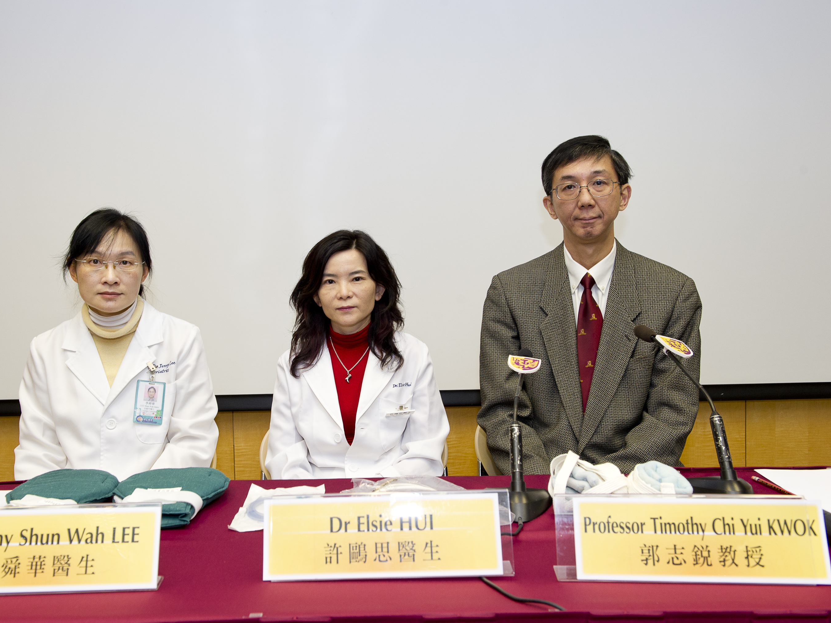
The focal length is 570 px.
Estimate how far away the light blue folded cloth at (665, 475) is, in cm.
115.3
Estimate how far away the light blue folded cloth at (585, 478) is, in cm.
120.4
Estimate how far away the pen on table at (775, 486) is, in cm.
131.7
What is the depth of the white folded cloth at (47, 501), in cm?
112.8
